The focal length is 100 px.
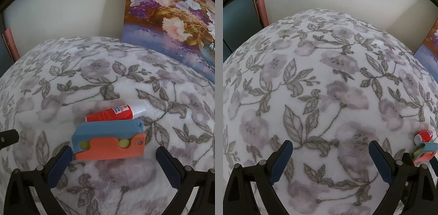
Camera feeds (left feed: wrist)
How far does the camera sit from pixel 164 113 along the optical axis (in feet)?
0.420

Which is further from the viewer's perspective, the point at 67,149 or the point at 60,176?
the point at 67,149

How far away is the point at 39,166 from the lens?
0.061 m

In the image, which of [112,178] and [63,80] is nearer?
[112,178]

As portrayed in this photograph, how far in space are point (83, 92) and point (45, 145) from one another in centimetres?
9.6

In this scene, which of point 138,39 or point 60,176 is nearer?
point 60,176

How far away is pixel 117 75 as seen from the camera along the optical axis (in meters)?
0.174

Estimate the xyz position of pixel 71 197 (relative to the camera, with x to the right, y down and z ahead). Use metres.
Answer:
(-0.043, 0.100, 0.075)

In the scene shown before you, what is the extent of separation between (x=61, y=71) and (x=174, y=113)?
227 millimetres

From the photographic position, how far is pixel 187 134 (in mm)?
107

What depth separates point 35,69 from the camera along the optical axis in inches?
8.74

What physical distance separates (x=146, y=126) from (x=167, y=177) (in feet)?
0.221

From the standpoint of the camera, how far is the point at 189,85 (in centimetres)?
16.2

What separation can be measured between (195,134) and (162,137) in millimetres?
64

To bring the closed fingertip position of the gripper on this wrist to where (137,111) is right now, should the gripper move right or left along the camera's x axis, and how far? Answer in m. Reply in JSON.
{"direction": "right", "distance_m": 0.027}

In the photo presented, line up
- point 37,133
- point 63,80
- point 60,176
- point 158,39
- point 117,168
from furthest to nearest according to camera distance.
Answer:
point 158,39, point 63,80, point 37,133, point 117,168, point 60,176

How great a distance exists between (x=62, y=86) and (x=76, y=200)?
175mm

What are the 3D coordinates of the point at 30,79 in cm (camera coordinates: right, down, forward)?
(-19.6, -7.6, 19.7)

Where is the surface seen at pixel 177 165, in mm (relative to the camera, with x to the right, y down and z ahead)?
(58, 47, 58)

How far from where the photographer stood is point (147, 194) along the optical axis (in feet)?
0.241

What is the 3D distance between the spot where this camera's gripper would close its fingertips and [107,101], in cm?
5.9

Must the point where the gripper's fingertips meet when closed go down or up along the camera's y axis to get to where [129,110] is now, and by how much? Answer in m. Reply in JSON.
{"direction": "up", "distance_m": 0.045}

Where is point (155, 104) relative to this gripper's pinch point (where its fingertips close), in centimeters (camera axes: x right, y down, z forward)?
(6.2, -5.3, 1.1)

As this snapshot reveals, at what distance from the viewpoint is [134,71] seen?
0.180 meters

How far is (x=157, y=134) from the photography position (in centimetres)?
11.2

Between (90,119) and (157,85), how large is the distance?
127mm

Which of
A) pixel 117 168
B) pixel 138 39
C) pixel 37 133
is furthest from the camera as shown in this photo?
pixel 138 39
